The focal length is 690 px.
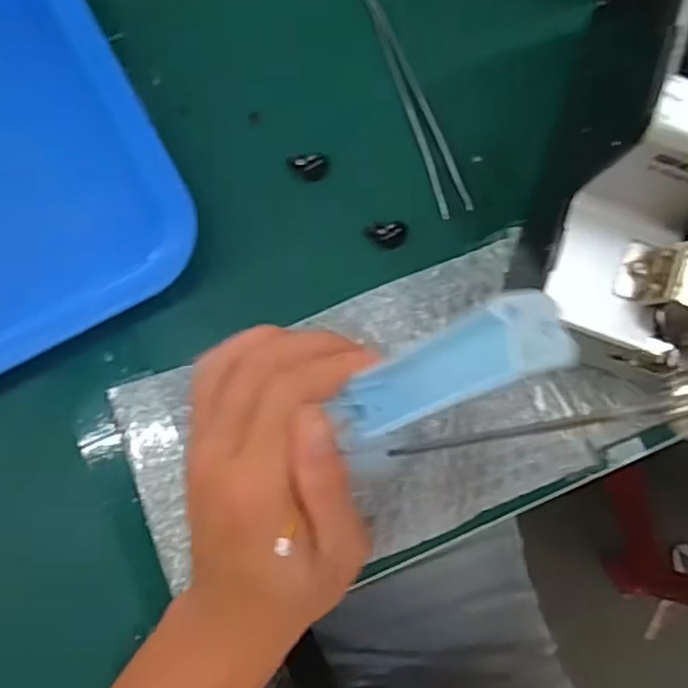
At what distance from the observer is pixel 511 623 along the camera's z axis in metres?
0.51

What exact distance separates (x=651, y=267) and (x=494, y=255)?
0.312 feet

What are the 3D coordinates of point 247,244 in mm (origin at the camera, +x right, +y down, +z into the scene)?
(-49, -52, 354)

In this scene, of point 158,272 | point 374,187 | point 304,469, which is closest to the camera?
point 304,469

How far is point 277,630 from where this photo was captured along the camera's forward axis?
278 millimetres

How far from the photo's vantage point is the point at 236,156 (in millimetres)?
357

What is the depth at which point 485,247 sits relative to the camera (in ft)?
1.18

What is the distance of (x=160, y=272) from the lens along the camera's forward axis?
323mm

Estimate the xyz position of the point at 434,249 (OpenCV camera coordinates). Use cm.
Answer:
(4.8, -5.0, 35.6)

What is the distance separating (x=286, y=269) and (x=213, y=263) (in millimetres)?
38

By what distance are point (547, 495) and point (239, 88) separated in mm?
267

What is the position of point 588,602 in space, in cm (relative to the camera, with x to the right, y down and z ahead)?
(39.5, 41.8, 110.6)

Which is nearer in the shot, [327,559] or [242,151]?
[327,559]

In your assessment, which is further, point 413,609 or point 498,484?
point 413,609

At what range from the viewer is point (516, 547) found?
0.54 m

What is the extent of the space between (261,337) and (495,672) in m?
0.33

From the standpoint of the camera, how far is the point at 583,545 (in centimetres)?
111.5

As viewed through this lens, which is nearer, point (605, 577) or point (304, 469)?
point (304, 469)

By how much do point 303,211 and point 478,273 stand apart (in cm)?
9.7

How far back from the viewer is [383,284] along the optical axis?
1.146 ft

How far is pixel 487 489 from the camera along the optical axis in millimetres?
347

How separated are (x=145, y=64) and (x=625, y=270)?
26.1cm

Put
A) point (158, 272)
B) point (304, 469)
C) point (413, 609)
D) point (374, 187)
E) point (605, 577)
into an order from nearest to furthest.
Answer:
point (304, 469), point (158, 272), point (374, 187), point (413, 609), point (605, 577)
